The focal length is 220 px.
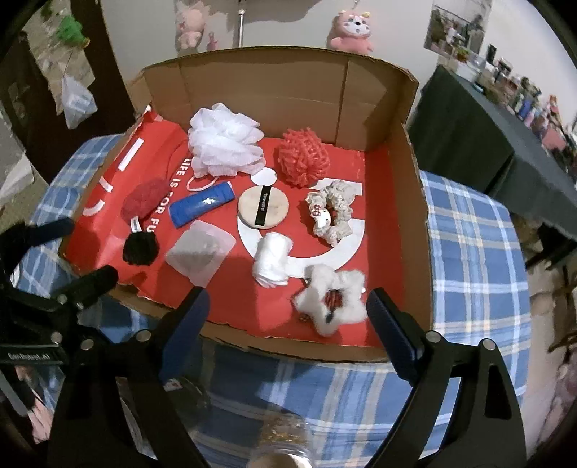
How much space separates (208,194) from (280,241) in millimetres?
99

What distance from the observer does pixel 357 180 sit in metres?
0.265

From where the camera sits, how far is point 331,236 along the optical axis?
7.92 inches

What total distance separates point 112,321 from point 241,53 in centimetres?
33.5

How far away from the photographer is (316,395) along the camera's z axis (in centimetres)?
14.9

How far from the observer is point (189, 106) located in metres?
0.266

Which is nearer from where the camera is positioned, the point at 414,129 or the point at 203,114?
the point at 203,114

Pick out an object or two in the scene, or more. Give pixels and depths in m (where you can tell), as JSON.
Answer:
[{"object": "blue tube", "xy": [202, 207], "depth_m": 0.227}, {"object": "white furry star-shaped scrunchie", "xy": [331, 300], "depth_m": 0.184}, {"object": "coral-red mesh pouf", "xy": [305, 157]}, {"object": "rolled white cloth", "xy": [271, 262], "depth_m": 0.187}, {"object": "translucent pouch", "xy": [200, 252], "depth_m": 0.203}, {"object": "small white charm", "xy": [322, 217], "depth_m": 0.204}]

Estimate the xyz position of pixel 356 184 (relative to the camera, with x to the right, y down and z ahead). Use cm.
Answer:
(8.6, -5.6, 26.2)

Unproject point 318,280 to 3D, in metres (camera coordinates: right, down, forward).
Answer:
(0.027, 0.044, 0.186)

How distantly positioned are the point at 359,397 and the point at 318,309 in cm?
9.3

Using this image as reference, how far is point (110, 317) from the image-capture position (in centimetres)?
17.3

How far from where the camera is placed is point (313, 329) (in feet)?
0.577

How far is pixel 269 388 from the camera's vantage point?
153 mm

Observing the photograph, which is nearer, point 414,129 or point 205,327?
point 205,327

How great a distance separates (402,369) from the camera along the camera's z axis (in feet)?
0.207

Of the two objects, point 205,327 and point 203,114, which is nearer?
point 205,327

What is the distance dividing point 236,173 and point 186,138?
138 millimetres
